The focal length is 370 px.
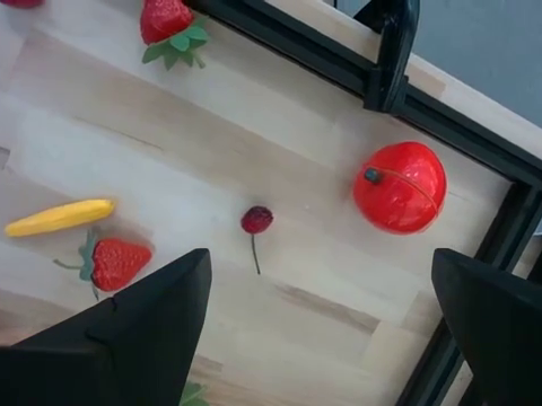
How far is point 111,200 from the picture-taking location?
248mm

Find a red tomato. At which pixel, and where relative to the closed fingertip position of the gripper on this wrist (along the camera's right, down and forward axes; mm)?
(400, 187), offset (58, -27, 106)

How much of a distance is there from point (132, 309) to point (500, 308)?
0.08m

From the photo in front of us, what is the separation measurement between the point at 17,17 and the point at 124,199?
0.12 meters

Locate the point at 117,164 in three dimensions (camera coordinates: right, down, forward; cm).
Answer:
(-9.8, -2.5, 24.4)

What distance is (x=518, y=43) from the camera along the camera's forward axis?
1086 mm

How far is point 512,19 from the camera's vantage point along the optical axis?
1.07 meters

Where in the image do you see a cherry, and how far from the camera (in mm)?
(258, 220), 240 mm

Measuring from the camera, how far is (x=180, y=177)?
0.817ft

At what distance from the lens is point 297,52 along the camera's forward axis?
0.737 feet

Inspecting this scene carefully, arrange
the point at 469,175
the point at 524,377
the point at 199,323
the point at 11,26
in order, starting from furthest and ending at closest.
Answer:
the point at 469,175 → the point at 11,26 → the point at 199,323 → the point at 524,377

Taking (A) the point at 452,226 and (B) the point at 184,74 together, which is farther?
(A) the point at 452,226

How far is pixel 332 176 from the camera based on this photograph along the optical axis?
0.26 meters

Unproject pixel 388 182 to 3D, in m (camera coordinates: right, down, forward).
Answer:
(0.071, -0.013, 0.216)

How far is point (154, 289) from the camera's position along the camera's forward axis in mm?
78

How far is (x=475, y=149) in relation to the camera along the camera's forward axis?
24.6cm

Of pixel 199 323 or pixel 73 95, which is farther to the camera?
pixel 73 95

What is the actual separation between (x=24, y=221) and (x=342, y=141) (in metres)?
0.21

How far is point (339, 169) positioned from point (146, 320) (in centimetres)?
20.8
